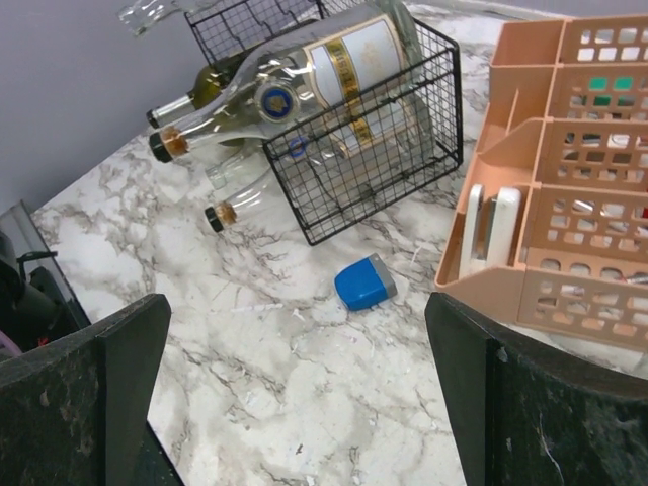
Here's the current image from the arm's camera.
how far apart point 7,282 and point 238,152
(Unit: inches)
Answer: 11.9 inches
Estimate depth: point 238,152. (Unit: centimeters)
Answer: 58.5 centimeters
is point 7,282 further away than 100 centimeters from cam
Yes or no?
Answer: no
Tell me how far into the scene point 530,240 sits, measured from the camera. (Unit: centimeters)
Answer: 38.4 centimeters
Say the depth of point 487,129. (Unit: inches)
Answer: 19.4 inches
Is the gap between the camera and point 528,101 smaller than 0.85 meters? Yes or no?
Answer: yes
